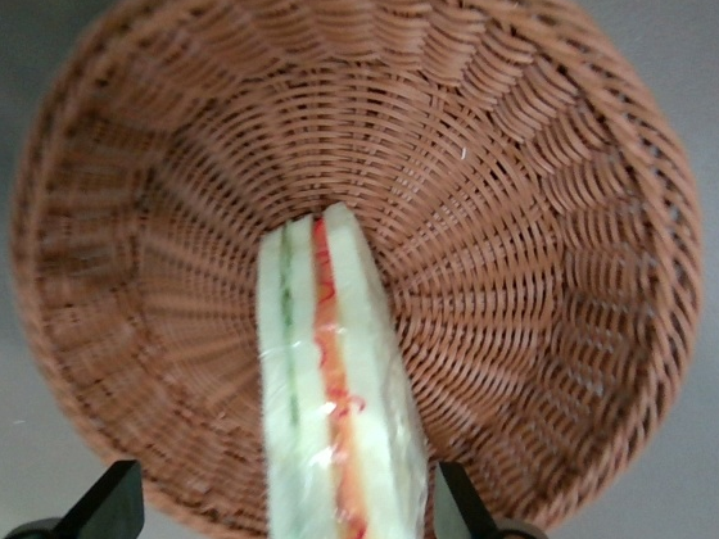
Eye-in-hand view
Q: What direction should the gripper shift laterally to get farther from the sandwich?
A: Left
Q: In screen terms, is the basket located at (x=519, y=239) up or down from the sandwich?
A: Up
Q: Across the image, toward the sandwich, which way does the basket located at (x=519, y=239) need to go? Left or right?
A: Left
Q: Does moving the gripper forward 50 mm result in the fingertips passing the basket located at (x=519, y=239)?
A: No
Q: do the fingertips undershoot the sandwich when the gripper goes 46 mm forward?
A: No
